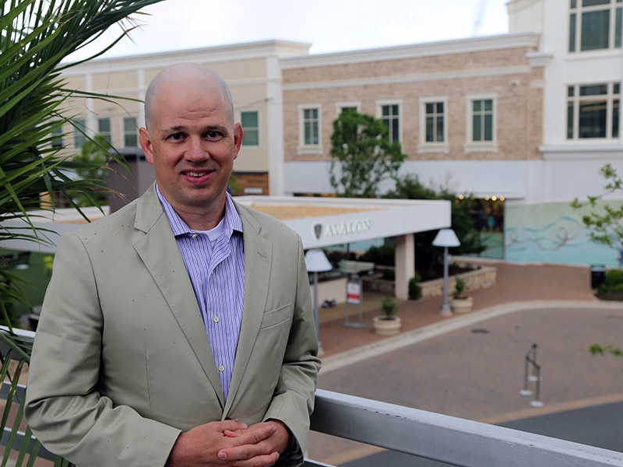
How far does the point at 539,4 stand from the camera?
32065 millimetres

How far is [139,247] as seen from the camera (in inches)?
74.0

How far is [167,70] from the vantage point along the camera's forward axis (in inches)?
75.7

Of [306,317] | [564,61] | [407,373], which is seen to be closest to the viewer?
[306,317]

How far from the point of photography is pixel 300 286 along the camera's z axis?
214 centimetres

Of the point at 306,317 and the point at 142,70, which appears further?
the point at 142,70

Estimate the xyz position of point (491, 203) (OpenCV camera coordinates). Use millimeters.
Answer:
(7740, -1293, 32883)

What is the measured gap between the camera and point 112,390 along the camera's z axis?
1.87 meters

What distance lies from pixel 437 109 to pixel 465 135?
178cm

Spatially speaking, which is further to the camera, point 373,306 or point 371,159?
point 371,159

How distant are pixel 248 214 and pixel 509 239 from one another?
31.8m

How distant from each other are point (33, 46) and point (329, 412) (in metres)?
1.43

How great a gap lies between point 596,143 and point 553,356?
15817 mm

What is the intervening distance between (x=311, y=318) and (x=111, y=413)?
0.64m

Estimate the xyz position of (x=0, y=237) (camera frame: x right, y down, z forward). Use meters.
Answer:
(-1.06, 0.01, 2.60)

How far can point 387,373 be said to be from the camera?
1618 cm

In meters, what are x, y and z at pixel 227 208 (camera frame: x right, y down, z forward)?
(-0.23, -0.07, 2.09)

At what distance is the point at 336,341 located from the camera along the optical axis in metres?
18.7

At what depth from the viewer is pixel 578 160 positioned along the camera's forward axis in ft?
103

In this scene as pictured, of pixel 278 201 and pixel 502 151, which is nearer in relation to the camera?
pixel 278 201

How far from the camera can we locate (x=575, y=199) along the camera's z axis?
967cm

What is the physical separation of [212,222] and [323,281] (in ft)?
69.4

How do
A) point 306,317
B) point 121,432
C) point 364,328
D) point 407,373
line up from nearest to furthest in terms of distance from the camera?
point 121,432 → point 306,317 → point 407,373 → point 364,328
